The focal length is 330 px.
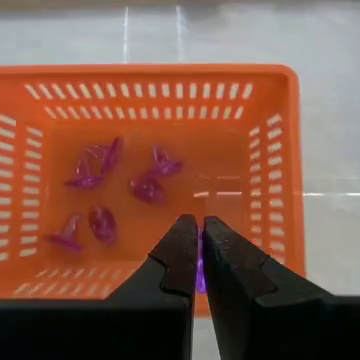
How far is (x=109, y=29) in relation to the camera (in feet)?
0.705

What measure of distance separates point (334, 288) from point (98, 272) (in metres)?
0.141

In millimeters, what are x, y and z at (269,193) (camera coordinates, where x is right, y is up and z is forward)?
(47, -7, 170)

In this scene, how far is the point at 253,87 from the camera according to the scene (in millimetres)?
163

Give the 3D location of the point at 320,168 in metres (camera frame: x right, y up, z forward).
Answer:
(0.088, 0.007, 0.204)

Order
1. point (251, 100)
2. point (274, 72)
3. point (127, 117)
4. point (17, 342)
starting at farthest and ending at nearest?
point (127, 117)
point (251, 100)
point (274, 72)
point (17, 342)

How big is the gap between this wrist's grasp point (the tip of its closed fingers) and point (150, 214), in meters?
0.092

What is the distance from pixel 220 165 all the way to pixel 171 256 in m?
0.131

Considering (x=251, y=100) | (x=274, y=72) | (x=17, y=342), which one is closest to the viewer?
(x=17, y=342)

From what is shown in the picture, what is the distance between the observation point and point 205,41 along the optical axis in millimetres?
215

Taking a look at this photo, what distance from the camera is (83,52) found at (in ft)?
0.699

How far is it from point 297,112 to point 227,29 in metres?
0.099

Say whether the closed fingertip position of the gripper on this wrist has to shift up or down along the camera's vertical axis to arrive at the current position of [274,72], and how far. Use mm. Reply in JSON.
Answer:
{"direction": "up", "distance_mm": 68}

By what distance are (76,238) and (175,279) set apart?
5.74 inches

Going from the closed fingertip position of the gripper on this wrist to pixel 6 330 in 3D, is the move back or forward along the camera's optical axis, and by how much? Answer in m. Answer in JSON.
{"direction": "back", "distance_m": 0.076}

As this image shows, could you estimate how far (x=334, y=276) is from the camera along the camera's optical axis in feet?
0.645

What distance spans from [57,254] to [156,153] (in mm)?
86

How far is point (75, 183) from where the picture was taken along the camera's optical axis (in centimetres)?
19.9

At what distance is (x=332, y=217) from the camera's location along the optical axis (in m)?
0.201

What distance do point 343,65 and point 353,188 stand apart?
0.081 metres

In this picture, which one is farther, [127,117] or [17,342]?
[127,117]

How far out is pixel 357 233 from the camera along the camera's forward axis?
0.200 m

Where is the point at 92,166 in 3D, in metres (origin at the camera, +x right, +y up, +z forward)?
(-0.054, 0.008, 0.200)

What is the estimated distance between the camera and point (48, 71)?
15.2 cm

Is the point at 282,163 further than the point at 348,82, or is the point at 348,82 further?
the point at 348,82

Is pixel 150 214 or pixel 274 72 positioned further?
pixel 150 214

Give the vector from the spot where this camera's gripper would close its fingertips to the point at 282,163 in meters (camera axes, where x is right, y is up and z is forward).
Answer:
(0.040, 0.026, 0.045)
